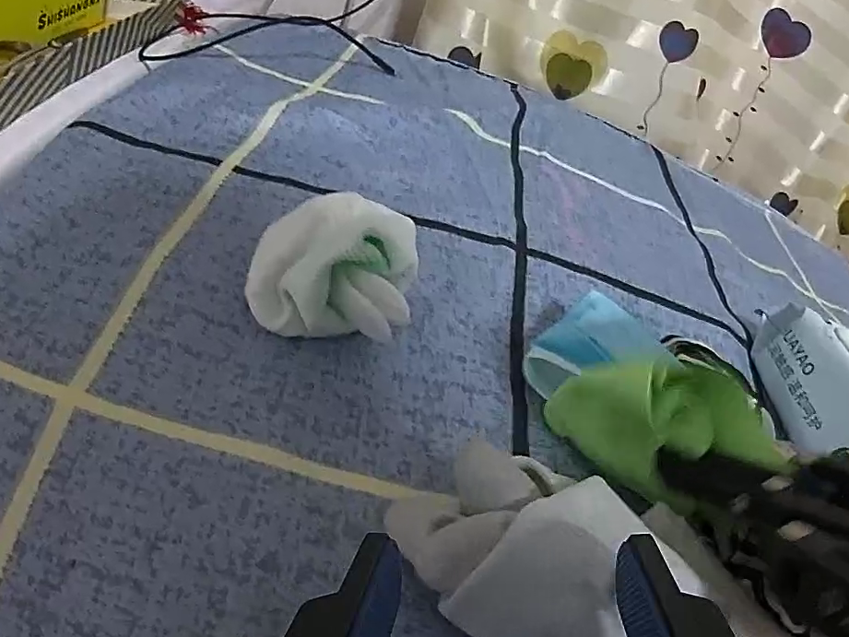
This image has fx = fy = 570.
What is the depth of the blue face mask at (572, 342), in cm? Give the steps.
Actual size ≈ 5.3 cm
Endpoints: (525, 358), (639, 322)
Size in pixels = √((639 − 525)² + (358 − 322)²) = 120 px
Depth = focal length × actual size / size in pixels = 570 × 5.3 / 120 = 25.2 cm
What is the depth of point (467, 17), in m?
0.462
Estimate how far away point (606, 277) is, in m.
0.320
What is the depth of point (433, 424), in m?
0.208
